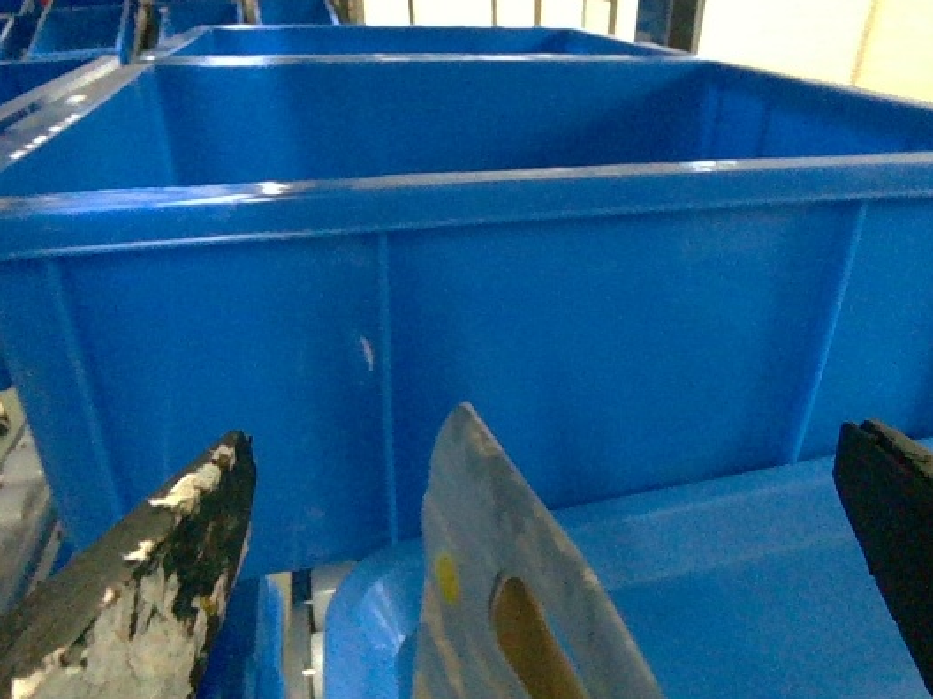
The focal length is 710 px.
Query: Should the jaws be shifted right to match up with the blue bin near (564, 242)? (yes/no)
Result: Yes
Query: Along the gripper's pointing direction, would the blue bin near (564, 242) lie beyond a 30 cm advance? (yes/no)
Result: No
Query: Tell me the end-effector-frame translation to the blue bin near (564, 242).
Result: Right 1.8 cm, down 4.7 cm, forward 15.8 cm
